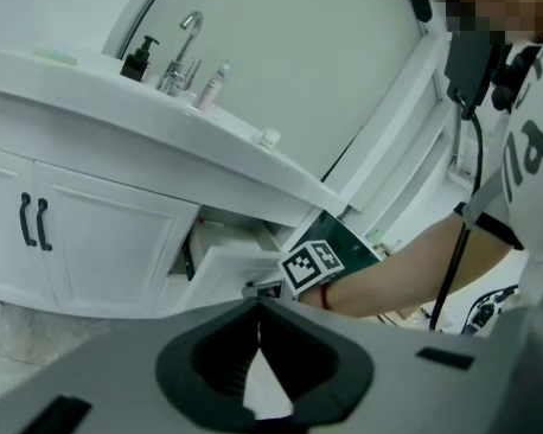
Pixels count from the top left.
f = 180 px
please estimate depth for the surface at 331,117
[1] 90.3 inches
[2] 43.1 inches
[2]
please estimate depth for the drawer at 230,260
[1] 32.1 inches
[2] 7.2 inches
[3] 11.8 inches
[4] 19.4 inches
[3]
please estimate depth for the surface at 407,171
[1] 71.0 inches
[2] 143.6 inches
[1]
please estimate depth for the surface at 302,291
[1] 6.6 inches
[2] 10.7 inches
[2]
please estimate depth for the surface at 268,198
[1] 15.2 inches
[2] 25.9 inches
[1]
please estimate depth for the surface at 141,218
[1] 19.9 inches
[2] 10.7 inches
[2]
